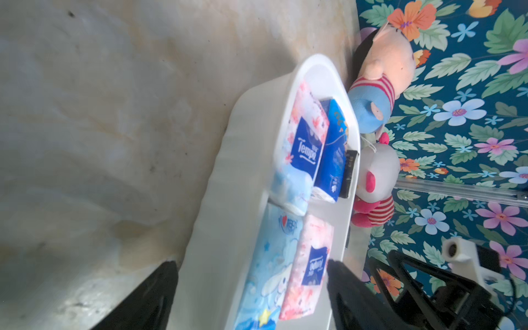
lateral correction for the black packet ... Right by 0.090 m
